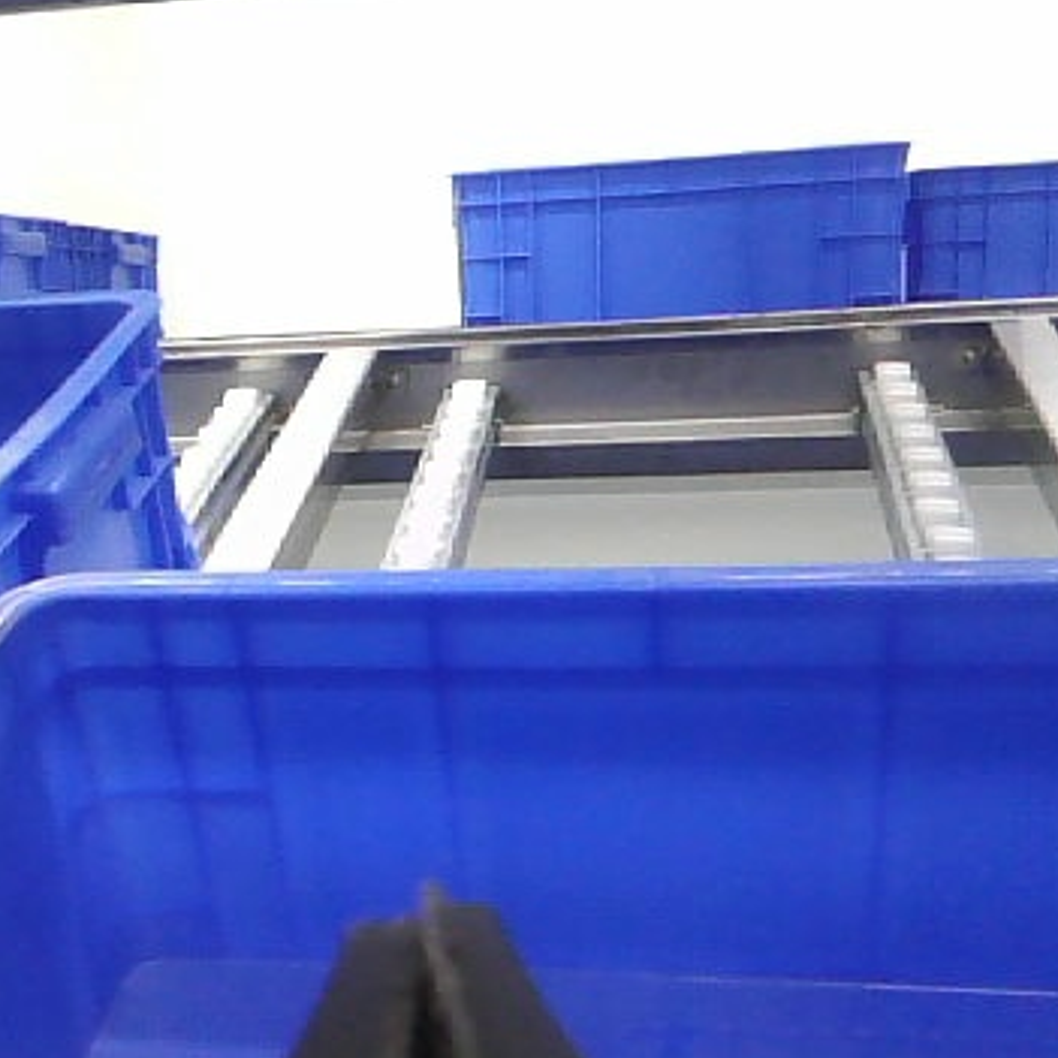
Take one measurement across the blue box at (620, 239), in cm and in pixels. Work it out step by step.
Actual span ≈ 42.1 cm
Opposite edges: (461, 249), (904, 222)
Span in the image = sqrt((904 - 461)^2 + (249 - 222)^2) = 444 px
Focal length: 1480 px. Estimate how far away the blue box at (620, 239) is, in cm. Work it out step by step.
Depth = focal length * actual span / span in the image = 1480 * 42.1 / 444 = 140.3 cm
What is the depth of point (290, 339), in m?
1.18
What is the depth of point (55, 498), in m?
0.62
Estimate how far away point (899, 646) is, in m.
0.45
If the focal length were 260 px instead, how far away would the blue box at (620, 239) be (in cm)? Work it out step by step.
Depth = focal length * actual span / span in the image = 260 * 42.1 / 444 = 24.7 cm
